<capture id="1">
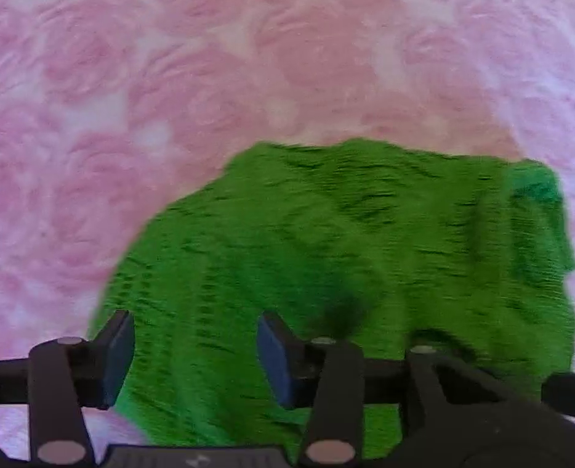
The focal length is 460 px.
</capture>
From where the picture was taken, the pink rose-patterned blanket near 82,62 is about 33.5 cm away.
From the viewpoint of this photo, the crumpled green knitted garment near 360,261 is 21.6 cm away.
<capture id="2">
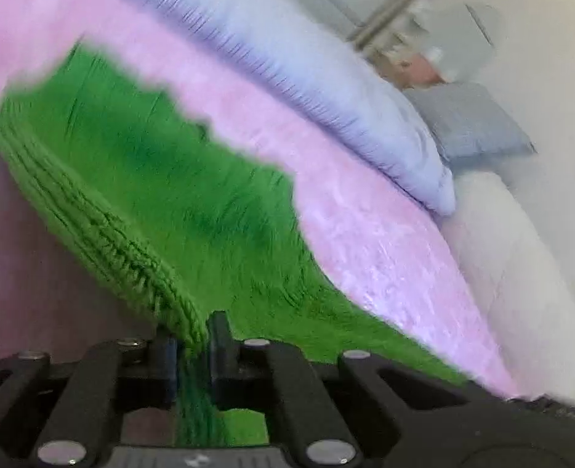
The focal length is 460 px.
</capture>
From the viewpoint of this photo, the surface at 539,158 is 145.6 cm away.
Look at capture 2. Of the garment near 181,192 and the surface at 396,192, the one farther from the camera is the surface at 396,192.
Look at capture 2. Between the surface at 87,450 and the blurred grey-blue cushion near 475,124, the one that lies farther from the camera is the blurred grey-blue cushion near 475,124.
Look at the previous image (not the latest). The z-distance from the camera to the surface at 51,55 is 33.0 cm.
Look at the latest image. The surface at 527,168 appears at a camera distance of 147.1 cm.
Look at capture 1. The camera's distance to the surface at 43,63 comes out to 32.6 cm.
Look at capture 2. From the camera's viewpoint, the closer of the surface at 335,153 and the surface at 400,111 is the surface at 335,153.
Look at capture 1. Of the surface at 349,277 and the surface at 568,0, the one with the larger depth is the surface at 568,0.
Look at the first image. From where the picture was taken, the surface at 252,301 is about 22.8 cm away.
